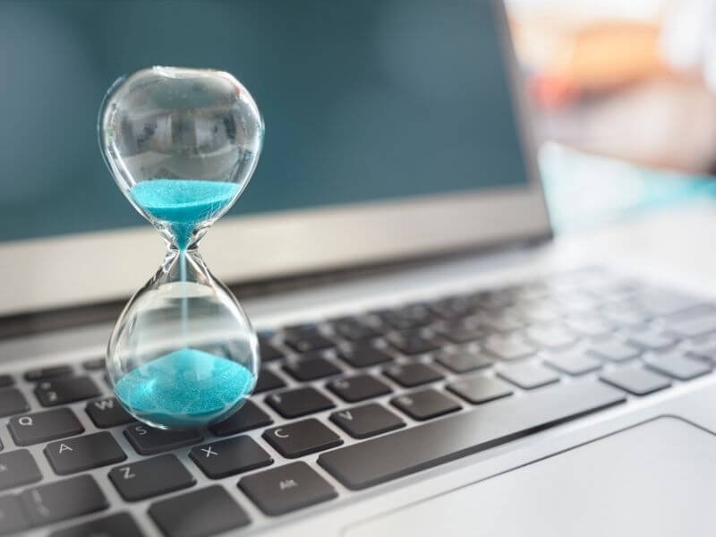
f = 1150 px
**How long is the key with white lettering @ column 286, row 489 in mm? Reply in plain English.**
I'd guess 18 mm.

**Let me know the length of the hourglass @ column 182, row 199. In mm, please. Reply in plain English.**
around 76 mm

**Can you estimate how wide the lower glass bulb @ column 183, row 348 actually is in mm? Reply in plain English.**
I'd say 32 mm.

**More than 10 mm wide: is that true of the upper glass bulb @ column 181, row 146? (Y/N)**
Y

